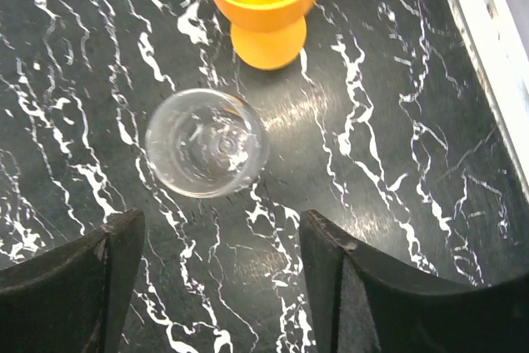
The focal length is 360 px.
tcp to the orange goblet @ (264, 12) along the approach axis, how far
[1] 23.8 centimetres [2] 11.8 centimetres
[2]
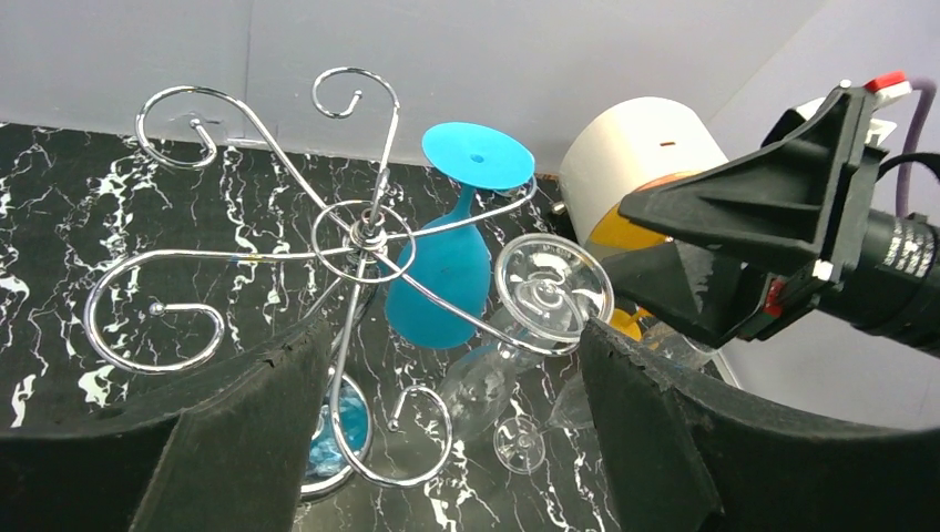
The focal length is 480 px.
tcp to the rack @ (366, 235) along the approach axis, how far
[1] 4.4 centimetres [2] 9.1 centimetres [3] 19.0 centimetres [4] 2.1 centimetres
[2]
